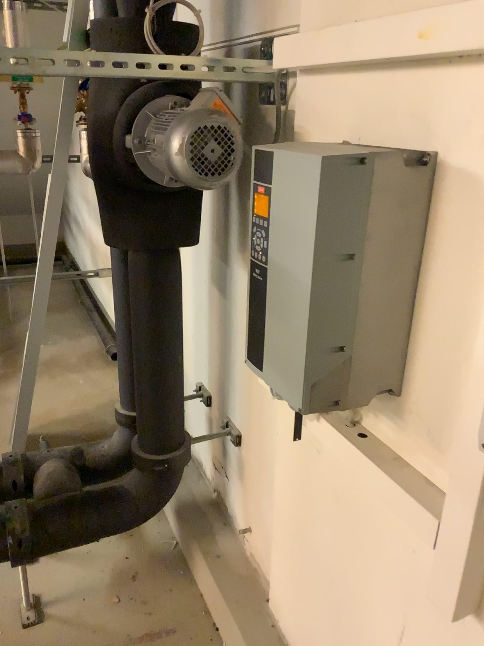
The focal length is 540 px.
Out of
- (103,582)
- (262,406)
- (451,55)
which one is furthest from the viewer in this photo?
(103,582)

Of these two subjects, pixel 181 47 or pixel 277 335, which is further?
pixel 181 47

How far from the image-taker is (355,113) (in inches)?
37.9

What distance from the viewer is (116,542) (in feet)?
6.77

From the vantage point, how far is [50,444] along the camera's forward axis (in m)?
2.60

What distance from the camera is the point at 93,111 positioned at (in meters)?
1.35

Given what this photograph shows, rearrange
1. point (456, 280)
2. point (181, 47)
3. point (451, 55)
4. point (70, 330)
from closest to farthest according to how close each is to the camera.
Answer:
1. point (451, 55)
2. point (456, 280)
3. point (181, 47)
4. point (70, 330)

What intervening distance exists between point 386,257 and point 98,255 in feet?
10.5

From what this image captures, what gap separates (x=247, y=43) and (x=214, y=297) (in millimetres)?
820

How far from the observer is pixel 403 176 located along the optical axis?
804 mm

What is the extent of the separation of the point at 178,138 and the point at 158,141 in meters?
0.05

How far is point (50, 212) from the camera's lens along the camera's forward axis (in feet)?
7.09

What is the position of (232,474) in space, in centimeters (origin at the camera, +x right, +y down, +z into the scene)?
(-3, 57, 193)

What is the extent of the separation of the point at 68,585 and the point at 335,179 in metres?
1.73

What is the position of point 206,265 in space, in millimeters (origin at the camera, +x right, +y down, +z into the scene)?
(-119, -177, 1864)

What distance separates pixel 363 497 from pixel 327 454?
129 mm

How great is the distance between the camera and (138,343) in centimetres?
158

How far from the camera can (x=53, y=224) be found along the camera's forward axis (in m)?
2.19

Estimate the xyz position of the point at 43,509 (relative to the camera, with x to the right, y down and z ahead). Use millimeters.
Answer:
(-607, 593, 1644)

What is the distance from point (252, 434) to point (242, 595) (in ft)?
1.68

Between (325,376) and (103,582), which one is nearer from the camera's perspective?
(325,376)

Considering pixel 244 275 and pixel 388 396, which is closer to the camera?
pixel 388 396

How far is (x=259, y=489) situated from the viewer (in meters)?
1.67
